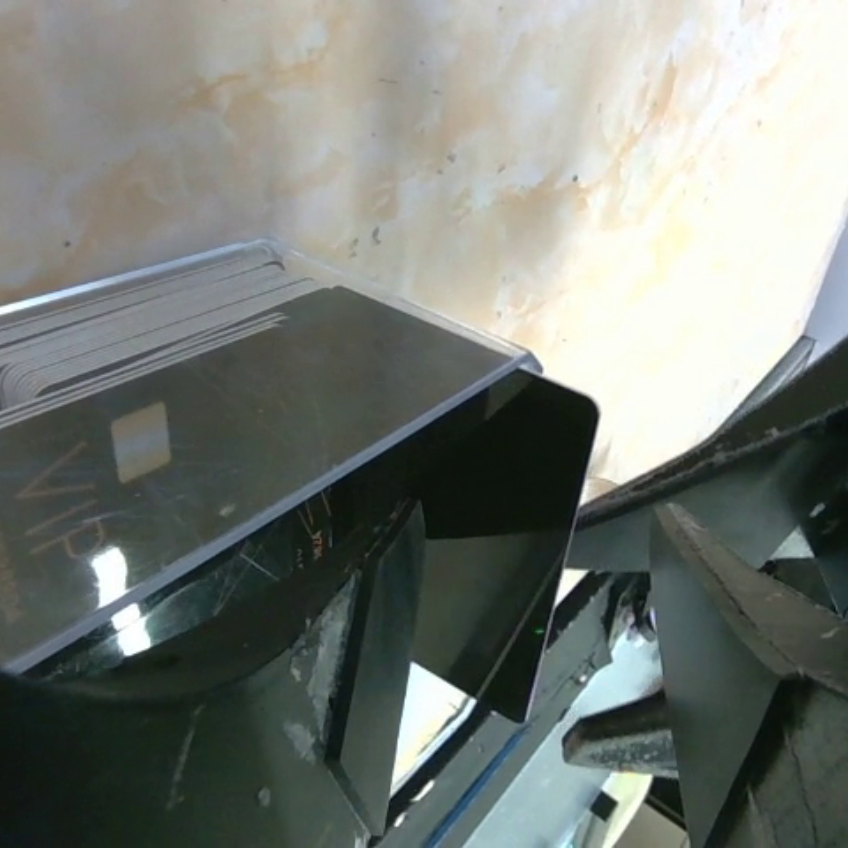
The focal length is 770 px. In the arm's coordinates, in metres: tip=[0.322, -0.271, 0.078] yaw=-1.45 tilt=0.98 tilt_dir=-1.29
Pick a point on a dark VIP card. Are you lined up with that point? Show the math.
Dark VIP card: at (83, 495)
Going straight down, the gripper lands at: (302, 401)
Gap right in the image ≈ -0.061 m
Gap up in the image ≈ 0.050 m (measured parallel to the ground, though from here the point appears below the landing spot)
Image right, in the arm's axes = (cos(yaw), sin(yaw)) = (cos(-1.45), sin(-1.45)) = (0.121, -0.993)
Image up, in the arm's axes = (-sin(yaw), cos(yaw)) = (0.993, 0.121)
Move = gap right · image right + gap up · image up = -0.061 · (0.121, -0.993) + 0.050 · (0.993, 0.121) = (0.042, 0.067) m
Target = tip + move = (0.322, -0.271) + (0.042, 0.067) = (0.364, -0.204) m
Distance to move = √(0.042² + 0.067²) = 0.079 m
Lined up (within 0.02 m)? 0.079 ≥ 0.02, so no
